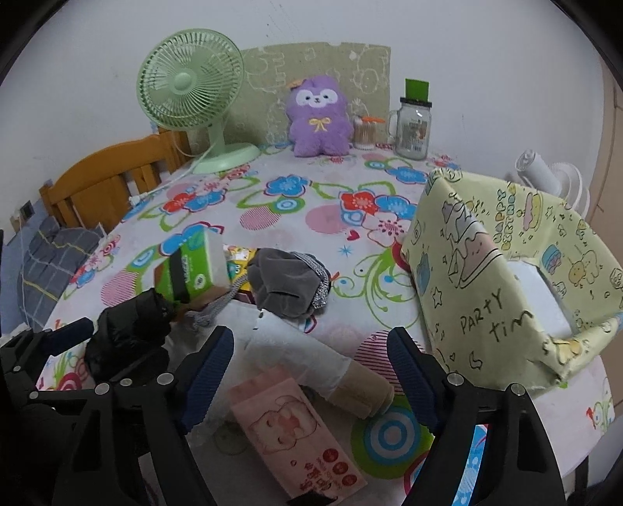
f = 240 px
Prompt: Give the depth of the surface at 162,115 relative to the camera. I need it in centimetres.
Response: 32.7cm

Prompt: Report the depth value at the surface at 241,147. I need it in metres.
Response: 0.513m

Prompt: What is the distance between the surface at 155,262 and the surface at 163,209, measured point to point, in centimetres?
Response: 15.5cm

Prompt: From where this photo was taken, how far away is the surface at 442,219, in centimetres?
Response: 13.5cm

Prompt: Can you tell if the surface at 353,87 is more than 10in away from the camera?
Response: Yes

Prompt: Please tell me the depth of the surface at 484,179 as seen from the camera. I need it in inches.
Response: 5.8in

